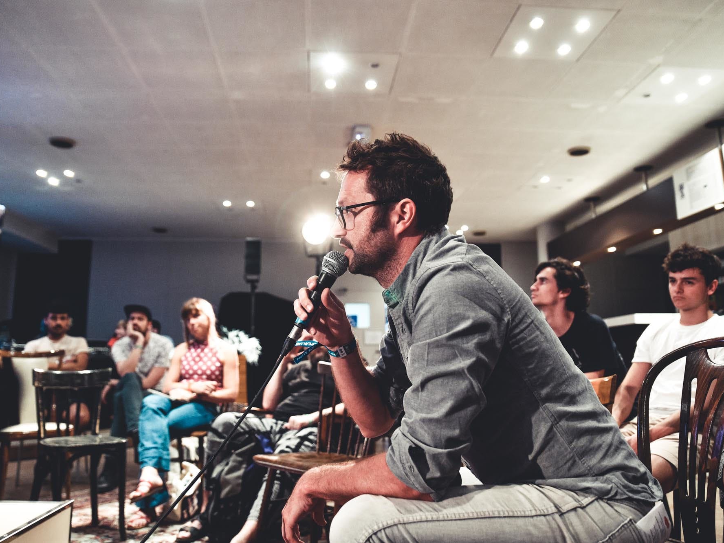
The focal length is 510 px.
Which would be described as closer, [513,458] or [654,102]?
[513,458]

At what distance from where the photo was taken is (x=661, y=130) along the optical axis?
566 centimetres

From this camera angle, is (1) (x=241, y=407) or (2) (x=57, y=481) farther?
(1) (x=241, y=407)

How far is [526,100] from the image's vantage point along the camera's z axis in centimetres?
488

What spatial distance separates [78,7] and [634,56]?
167 inches

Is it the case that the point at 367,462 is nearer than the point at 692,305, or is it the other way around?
the point at 367,462

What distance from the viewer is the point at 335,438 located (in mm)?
2587

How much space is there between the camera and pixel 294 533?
979mm

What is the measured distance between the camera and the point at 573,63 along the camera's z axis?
4.29 m

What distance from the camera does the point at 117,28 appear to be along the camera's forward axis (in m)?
3.71

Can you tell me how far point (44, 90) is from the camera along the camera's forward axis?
458 centimetres

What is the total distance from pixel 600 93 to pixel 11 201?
26.8 feet

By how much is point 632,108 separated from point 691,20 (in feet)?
4.53

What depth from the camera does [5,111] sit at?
497 centimetres

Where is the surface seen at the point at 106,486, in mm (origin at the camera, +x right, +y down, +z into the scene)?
(-1865, 1565, 3653)

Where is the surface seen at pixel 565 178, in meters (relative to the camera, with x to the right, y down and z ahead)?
(2.77, -1.27, 7.03)

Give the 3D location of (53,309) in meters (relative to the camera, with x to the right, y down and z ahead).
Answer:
(-3.15, 0.39, 5.09)

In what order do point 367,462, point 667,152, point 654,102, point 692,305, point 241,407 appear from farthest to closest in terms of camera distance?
point 667,152
point 654,102
point 241,407
point 692,305
point 367,462

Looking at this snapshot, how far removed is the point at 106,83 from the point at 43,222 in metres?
5.71

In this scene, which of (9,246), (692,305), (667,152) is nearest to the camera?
(692,305)

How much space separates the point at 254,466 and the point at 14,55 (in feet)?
12.5

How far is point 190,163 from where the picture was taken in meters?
6.30

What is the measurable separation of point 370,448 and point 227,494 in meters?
0.97
